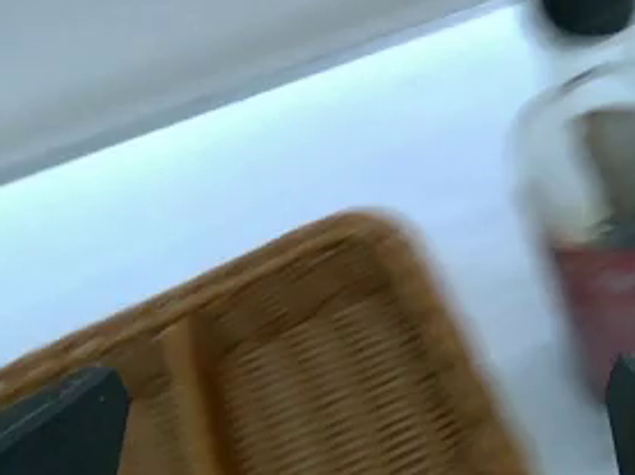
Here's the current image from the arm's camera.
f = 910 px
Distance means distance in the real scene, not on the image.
<question>Distance, the spot at (459, 193) to the spot at (115, 248)? Roughly is fine.</question>
<answer>22 cm.</answer>
<question>Would you say the spot at (115, 248) lies more than 91 cm from where the camera is?</question>
<answer>No.</answer>
<question>From the viewpoint of this shot, is the spot at (459, 193) under 20 cm away?</question>
<answer>No.</answer>
